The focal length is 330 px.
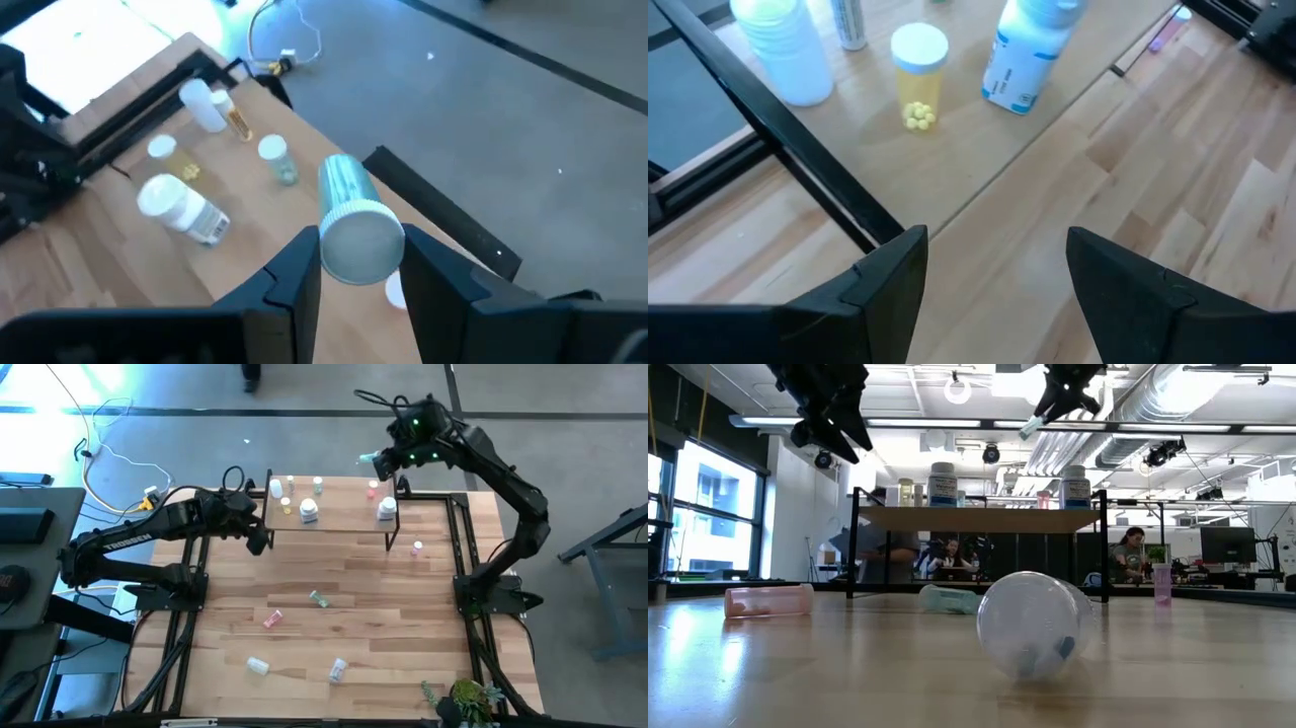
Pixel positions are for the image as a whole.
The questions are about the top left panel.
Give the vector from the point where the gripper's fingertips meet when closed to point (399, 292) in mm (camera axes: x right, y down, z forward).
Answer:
(49, 75, 170)

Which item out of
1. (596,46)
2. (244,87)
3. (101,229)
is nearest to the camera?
(244,87)

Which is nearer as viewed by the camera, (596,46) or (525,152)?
(525,152)

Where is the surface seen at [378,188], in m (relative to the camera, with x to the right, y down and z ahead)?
(0.050, 0.006, 0.336)

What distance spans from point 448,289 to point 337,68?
1.827 meters

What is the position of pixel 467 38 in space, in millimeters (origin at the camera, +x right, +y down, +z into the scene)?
(725, -763, 1718)

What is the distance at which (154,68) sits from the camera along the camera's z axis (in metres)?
0.704

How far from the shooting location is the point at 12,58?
1.143ft

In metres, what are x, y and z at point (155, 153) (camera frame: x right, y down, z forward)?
(-0.176, -0.030, 0.327)

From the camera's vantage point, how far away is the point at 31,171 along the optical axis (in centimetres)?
54.2

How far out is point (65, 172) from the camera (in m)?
0.572

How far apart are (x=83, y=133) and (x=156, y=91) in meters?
0.171

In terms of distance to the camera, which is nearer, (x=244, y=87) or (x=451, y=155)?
(x=244, y=87)

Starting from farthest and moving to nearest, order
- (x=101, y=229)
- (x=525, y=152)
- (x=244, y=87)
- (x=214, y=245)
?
(x=525, y=152)
(x=101, y=229)
(x=244, y=87)
(x=214, y=245)

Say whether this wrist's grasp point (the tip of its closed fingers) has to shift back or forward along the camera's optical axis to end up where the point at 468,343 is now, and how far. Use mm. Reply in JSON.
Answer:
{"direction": "back", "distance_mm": 50}

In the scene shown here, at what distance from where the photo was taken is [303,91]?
1739 mm

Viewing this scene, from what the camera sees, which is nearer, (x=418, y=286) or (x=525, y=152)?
(x=418, y=286)

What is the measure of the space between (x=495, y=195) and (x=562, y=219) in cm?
24.7

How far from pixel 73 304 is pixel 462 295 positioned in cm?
62.2

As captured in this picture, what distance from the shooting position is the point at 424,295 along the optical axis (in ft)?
0.256

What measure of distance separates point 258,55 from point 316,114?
60.3cm

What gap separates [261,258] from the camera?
0.324 metres

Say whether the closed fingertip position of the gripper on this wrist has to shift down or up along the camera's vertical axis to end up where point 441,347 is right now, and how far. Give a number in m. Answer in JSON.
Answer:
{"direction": "down", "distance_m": 0.017}

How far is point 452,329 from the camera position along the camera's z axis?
0.214 feet

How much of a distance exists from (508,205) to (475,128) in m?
0.379

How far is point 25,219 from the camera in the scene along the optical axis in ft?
1.808

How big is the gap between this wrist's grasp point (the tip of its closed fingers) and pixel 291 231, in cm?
23.1
